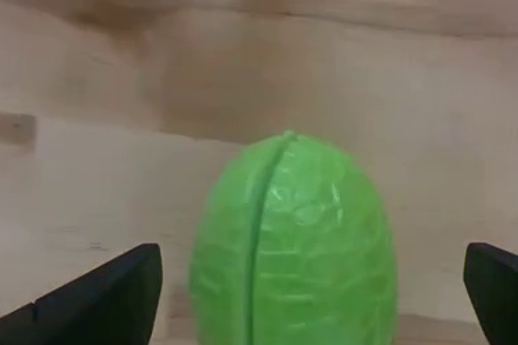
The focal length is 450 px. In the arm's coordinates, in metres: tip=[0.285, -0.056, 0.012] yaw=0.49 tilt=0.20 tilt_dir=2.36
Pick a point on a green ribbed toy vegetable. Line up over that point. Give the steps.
Green ribbed toy vegetable: pixel (293, 278)
Where the gripper would land: (327, 261)
Error right in the image: about -0.008 m
Error up in the image: about 0.002 m
Image right, in the arm's axes = (cos(yaw), sin(yaw)) = (cos(0.49), sin(0.49)) = (0.882, 0.471)
Image up, in the arm's axes = (-sin(yaw), cos(yaw)) = (-0.471, 0.882)
Move = error right * image right + error up * image up = -0.008 * (0.882, 0.471) + 0.002 * (-0.471, 0.882) = (-0.008, -0.002) m
New position = tip + move = (0.285, -0.056) + (-0.008, -0.002) = (0.277, -0.058) m
Length of the move = sqrt((-0.008)^2 + (-0.002)^2) = 0.008 m
Lined up before moving (within 0.02 m)? 0.008 < 0.02, so yes
